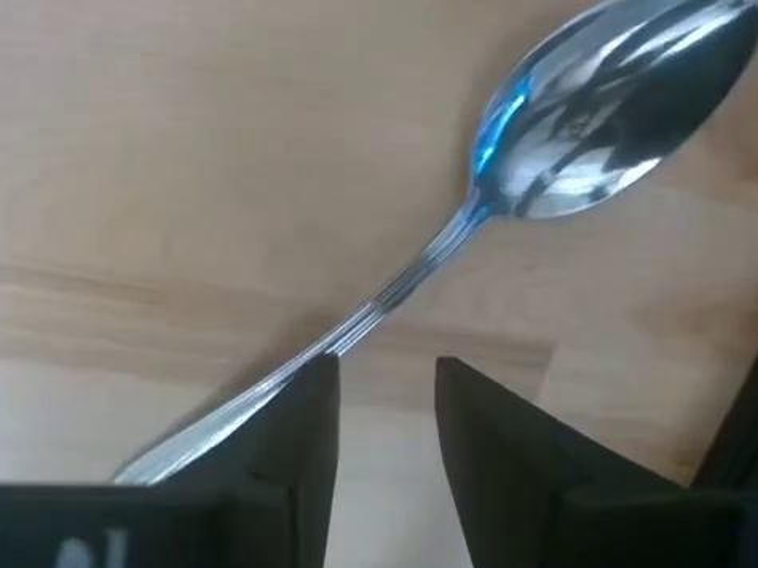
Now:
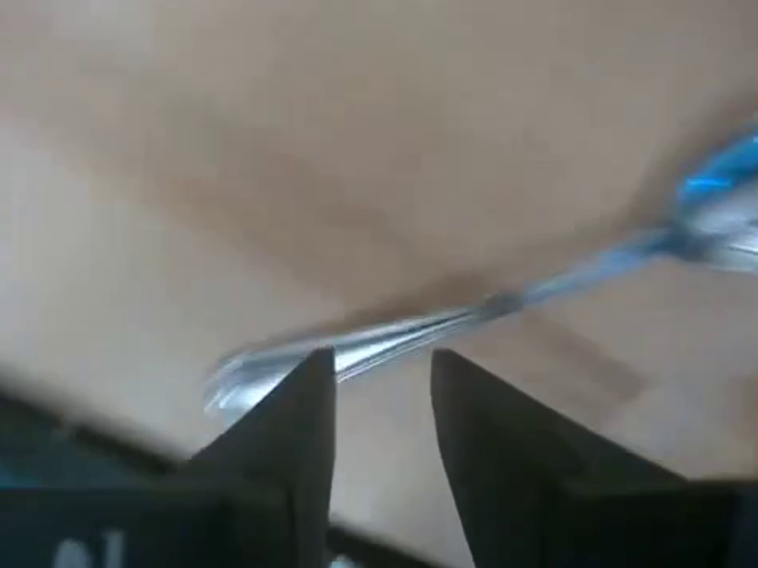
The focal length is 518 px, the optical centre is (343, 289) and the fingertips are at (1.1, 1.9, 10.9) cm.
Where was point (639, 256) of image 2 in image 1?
[471, 223]
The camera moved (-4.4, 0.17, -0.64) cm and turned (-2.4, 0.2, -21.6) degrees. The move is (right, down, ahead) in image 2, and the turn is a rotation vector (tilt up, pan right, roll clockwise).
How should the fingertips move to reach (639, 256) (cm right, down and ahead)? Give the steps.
In image 1: (471, 223)
Lens distortion: small
Corrected for the turn = (471, 223) rotated by (2.4, -0.2, 21.6) degrees = (489, 253)
Shift in x = 489 - 639 = -150 px
Pixels from centre = 489 - 343 = 146 px
Depth = (focal length · move right - pixels from centre · move ahead) / shift = (518 · (-4.4) - 146 · (-0.64)) / (-150) = (-2279.2 - (-93.44)) / (-150) = -2185.76 / (-150) = 14.6 cm
Right of the camera = (x - centre x) · depth / focal length = (639 - 343) · 14.6 / 518 = 8.3 cm
Down from the camera = (y - centre y) · depth / focal length = (256 - 289) · 14.6 / 518 = -0.9 cm
Offset = (right, down, depth) - fingertips = (8.3, -0.9, 14.6) - (1.1, 1.9, 10.9) = (7.2, -2.8, 3.7) cm
If I closed now, would that point be between the fingertips? no
